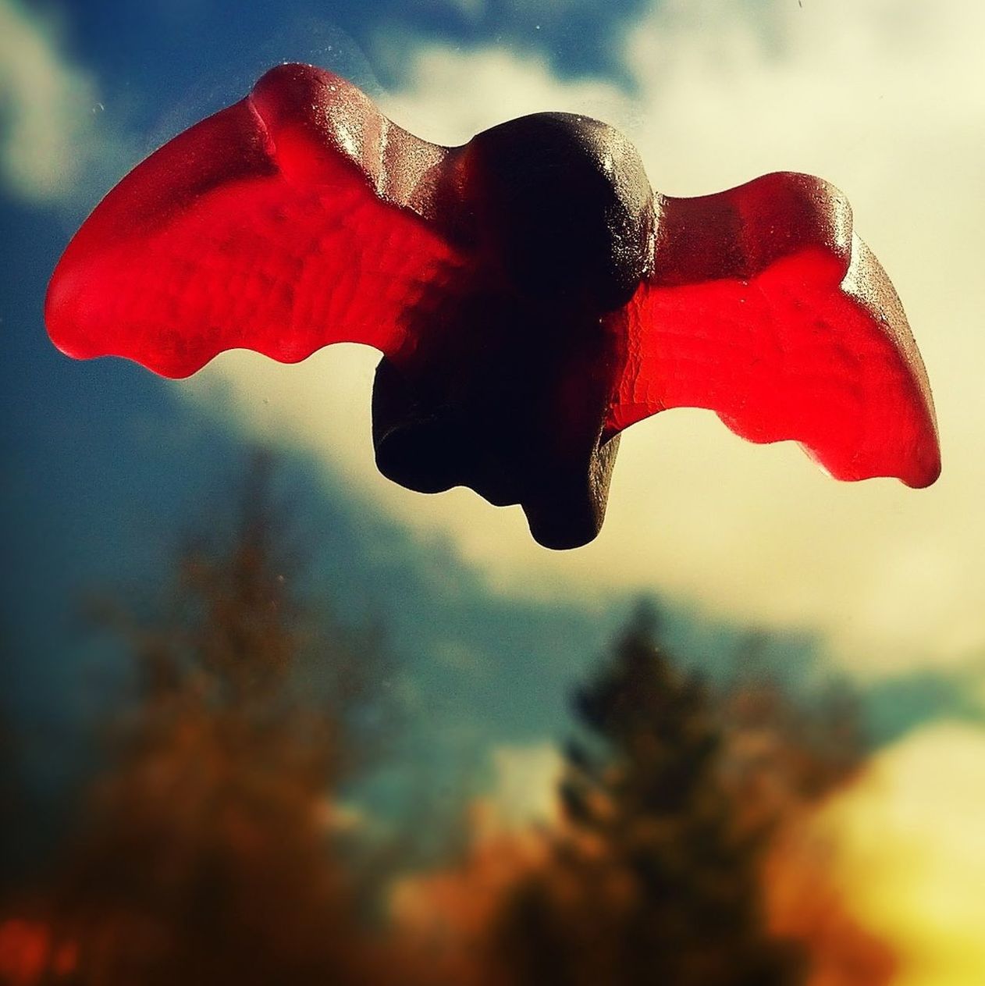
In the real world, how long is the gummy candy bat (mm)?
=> approx. 42 millimeters
